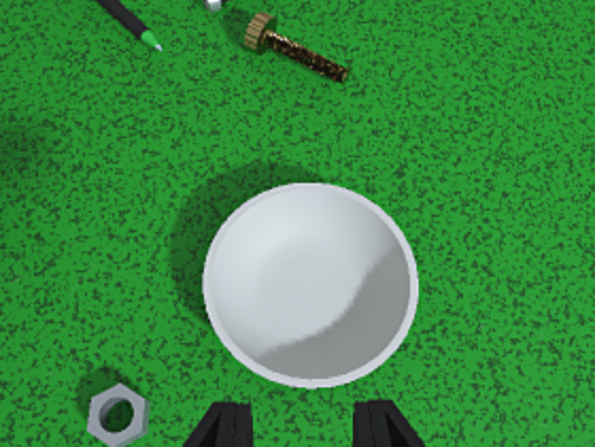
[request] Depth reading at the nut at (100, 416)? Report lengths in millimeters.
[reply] Approximately 214 millimetres.
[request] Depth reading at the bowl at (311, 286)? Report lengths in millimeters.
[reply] Approximately 240 millimetres.
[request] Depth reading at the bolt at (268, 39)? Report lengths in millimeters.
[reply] Approximately 280 millimetres.
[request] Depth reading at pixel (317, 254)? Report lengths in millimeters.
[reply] Approximately 246 millimetres.
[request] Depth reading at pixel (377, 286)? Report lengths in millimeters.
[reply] Approximately 238 millimetres.
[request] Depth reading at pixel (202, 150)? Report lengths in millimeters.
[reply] Approximately 269 millimetres.
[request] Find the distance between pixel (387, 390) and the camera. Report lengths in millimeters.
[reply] Approximately 228 millimetres.
